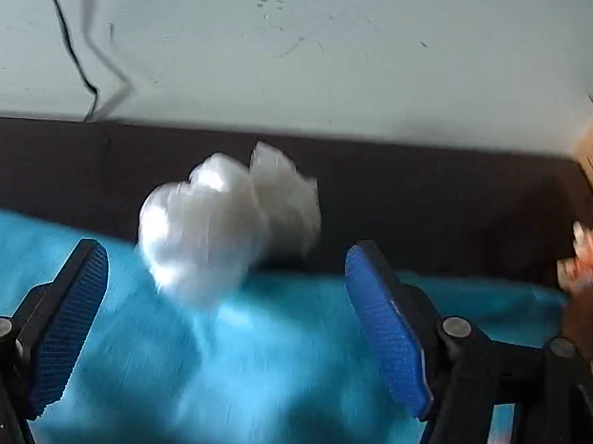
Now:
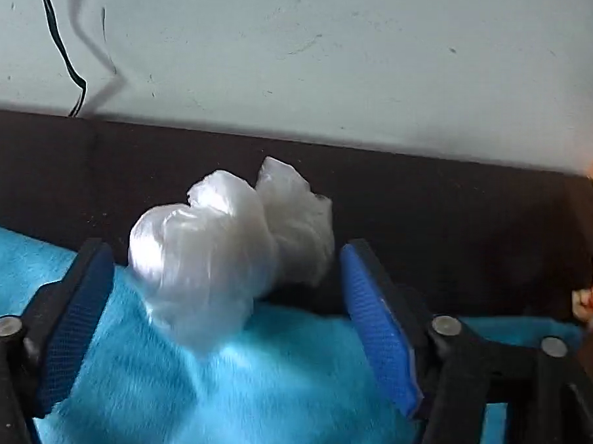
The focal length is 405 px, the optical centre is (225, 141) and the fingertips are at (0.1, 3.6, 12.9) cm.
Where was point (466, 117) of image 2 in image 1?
[446, 107]
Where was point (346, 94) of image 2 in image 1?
[333, 91]
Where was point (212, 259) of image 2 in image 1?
[210, 232]
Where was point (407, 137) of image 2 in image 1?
[393, 127]
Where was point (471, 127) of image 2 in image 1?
[453, 115]
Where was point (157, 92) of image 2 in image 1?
[162, 95]
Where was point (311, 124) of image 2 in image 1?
[306, 119]
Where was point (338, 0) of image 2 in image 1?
[318, 6]
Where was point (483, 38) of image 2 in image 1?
[453, 32]
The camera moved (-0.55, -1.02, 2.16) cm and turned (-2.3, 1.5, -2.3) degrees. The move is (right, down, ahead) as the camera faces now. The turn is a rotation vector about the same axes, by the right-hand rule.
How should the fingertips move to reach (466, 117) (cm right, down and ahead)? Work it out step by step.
Same point in image 1: (446, 107)
Lens distortion: too large to triangulate
Estimated depth ≈ 17.6 cm
Right of the camera ≈ 12.0 cm
Down from the camera ≈ -1.2 cm
Offset = (right, down, depth) − fingertips = (12.0, -1.2, 17.6) − (0.1, 3.6, 12.9) = (11.9, -4.8, 4.7) cm
Would closing now pinch that exact spot? no
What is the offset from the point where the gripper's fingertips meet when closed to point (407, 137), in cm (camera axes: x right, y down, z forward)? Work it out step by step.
Same point in image 1: (393, 127)
Lens distortion: too large to triangulate
Estimated depth ≈ 19.1 cm
Right of the camera ≈ 9.3 cm
Down from the camera ≈ -0.2 cm
Offset = (right, down, depth) − fingertips = (9.3, -0.2, 19.1) − (0.1, 3.6, 12.9) = (9.2, -3.8, 6.2) cm
Would closing now pinch that exact spot? no
